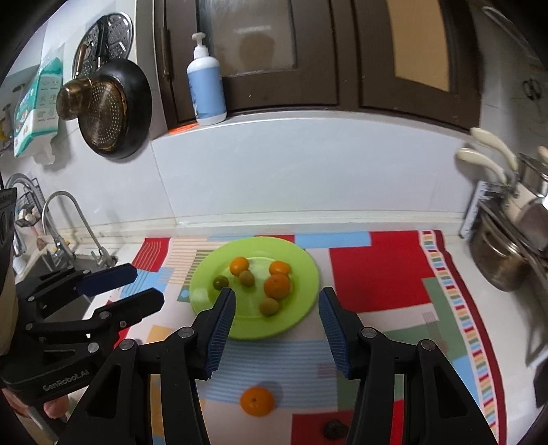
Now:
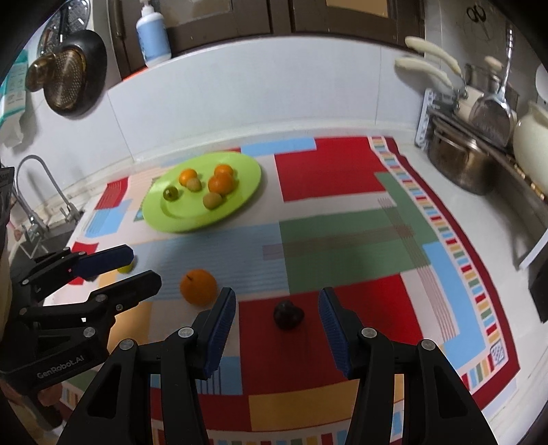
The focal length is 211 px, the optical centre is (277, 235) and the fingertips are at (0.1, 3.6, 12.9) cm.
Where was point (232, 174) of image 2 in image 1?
[287, 274]
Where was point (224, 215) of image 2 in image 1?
[282, 328]
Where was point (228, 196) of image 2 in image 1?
[283, 300]
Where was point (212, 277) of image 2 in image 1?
[266, 389]
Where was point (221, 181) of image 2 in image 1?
[277, 284]
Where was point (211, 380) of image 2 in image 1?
out of view
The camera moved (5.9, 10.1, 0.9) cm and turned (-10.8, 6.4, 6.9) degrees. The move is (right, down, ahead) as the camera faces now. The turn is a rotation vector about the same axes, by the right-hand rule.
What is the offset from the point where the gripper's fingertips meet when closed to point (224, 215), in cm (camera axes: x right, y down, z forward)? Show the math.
Match in image 1: (282, 328)
Lens distortion: too large to triangulate
Depth by eye ≈ 27.8 cm
Right of the camera = (x − centre x) × depth ÷ focal length = (224 − 277) × 27.8 ÷ 211 = -7.0 cm
Down from the camera = (y − centre y) × depth ÷ focal length = (215 − 235) × 27.8 ÷ 211 = -2.6 cm
Offset = (right, down, depth) − fingertips = (-7.0, -2.6, 27.8) − (0.1, 3.6, 12.9) = (-7.1, -6.2, 14.9) cm
Between the fingers? no
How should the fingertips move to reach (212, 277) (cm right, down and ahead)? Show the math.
Match in image 1: (266, 389)
Lens distortion: too large to triangulate
Depth by eye ≈ 21.2 cm
Right of the camera ≈ -6.8 cm
Down from the camera ≈ 4.4 cm
Offset = (right, down, depth) − fingertips = (-6.8, 4.4, 21.2) − (0.1, 3.6, 12.9) = (-6.9, 0.8, 8.3) cm
Between the fingers? no
